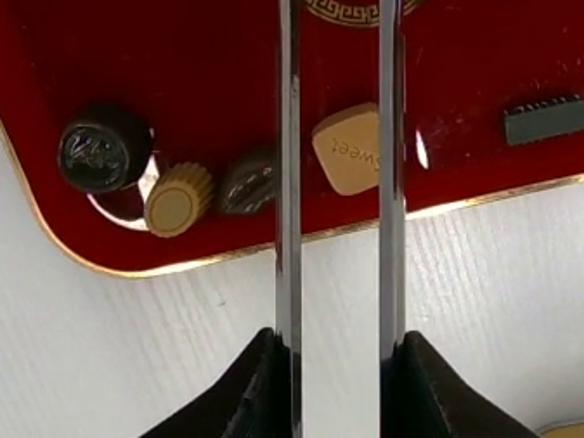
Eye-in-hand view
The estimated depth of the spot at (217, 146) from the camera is 23.2 cm.
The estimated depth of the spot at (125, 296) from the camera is 25.5 cm.
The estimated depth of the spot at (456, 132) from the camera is 22.1 cm.
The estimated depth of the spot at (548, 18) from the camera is 20.6 cm.
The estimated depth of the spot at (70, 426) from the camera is 27.7 cm.
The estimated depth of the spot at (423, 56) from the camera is 21.4 cm.
